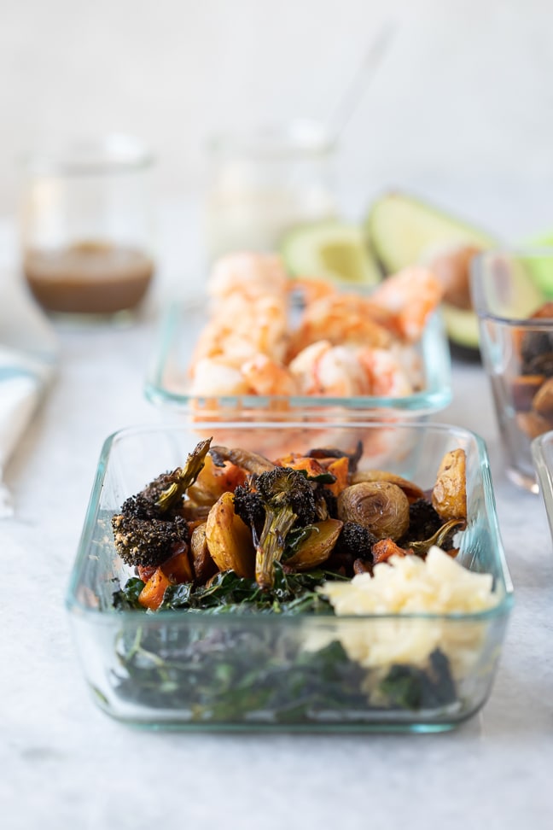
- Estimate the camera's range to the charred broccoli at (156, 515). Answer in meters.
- Looks like 0.647 meters.
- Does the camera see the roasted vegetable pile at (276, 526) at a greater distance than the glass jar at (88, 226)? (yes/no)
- No
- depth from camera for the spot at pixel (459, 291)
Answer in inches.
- Depth: 38.4 inches.
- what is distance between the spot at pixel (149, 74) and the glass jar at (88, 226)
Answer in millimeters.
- Somewhere around 337 millimeters.
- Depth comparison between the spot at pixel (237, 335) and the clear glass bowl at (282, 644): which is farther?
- Looks like the spot at pixel (237, 335).
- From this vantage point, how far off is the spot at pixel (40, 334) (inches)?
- 38.7 inches from the camera.
